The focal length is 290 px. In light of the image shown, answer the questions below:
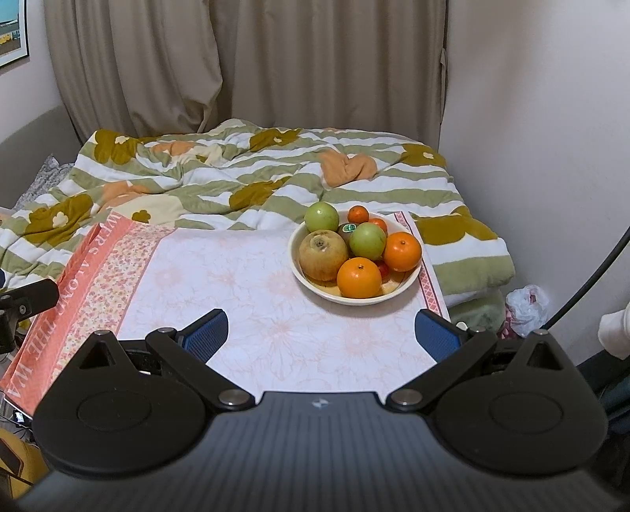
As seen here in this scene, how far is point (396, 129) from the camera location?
1.521 meters

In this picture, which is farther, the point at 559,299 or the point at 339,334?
the point at 559,299

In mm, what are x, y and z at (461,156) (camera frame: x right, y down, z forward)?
(637, -383, 1161)

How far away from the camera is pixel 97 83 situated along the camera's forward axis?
3.627ft

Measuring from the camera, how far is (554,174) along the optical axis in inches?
23.75

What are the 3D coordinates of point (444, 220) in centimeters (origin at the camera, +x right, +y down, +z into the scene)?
(31.4, -5.3, 68.7)

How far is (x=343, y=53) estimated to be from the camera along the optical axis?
121.5cm

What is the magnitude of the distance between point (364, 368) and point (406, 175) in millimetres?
828

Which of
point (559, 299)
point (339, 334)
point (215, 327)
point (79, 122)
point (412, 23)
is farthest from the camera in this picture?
point (79, 122)

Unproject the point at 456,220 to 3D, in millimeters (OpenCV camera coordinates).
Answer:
(341, -54, 674)

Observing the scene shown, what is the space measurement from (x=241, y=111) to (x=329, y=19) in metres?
0.660

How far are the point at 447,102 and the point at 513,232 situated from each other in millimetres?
755

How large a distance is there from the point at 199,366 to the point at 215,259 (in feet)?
1.372

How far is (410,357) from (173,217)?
79.8 centimetres

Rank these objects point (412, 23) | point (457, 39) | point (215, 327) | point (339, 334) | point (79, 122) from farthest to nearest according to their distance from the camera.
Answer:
point (79, 122) → point (412, 23) → point (457, 39) → point (339, 334) → point (215, 327)

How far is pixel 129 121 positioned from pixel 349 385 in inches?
66.72

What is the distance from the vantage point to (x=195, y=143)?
1167mm

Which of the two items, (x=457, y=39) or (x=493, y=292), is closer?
(x=493, y=292)

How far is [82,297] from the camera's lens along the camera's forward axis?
38.5cm

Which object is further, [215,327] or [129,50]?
[129,50]

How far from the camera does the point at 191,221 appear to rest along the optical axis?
83.3 centimetres

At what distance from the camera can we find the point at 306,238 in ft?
1.364

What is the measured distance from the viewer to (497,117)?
2.754 ft
